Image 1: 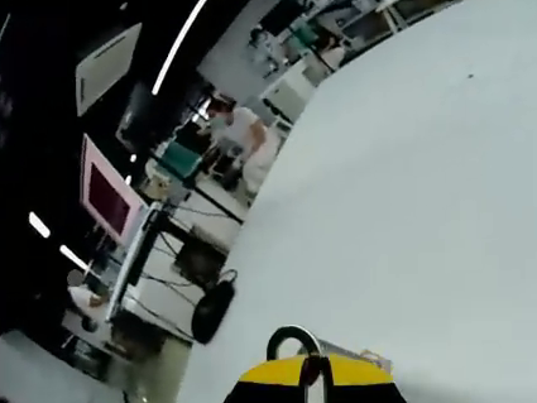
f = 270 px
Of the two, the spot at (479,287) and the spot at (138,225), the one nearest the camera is the spot at (479,287).
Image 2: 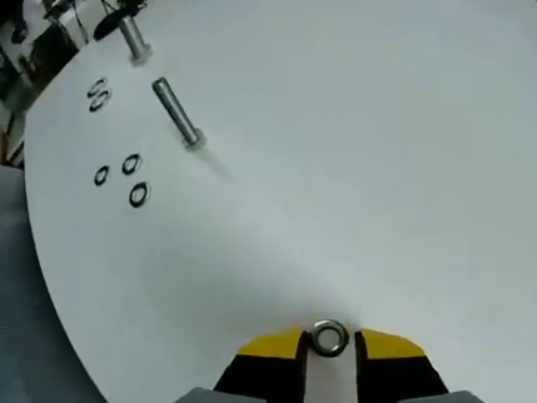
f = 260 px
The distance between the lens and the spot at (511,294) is 10.0 cm.
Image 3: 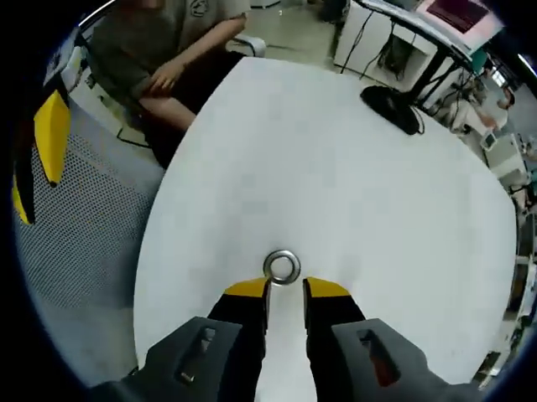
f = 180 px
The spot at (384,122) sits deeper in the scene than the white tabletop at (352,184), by 3.3 cm.
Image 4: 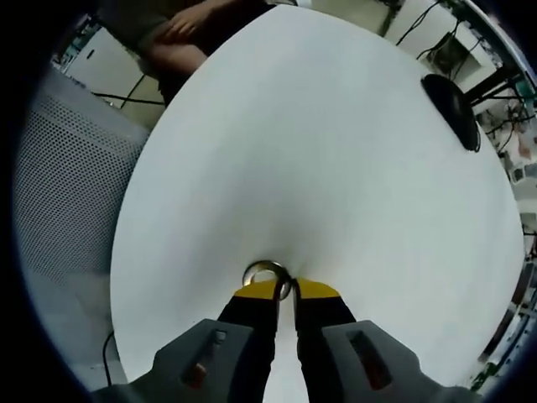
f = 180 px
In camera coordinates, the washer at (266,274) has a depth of 12.3 cm.
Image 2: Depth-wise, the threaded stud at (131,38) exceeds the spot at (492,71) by 7.3 cm.
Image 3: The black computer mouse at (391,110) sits 21.7 cm from the camera.
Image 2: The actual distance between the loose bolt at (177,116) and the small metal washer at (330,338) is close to 15.9 cm.
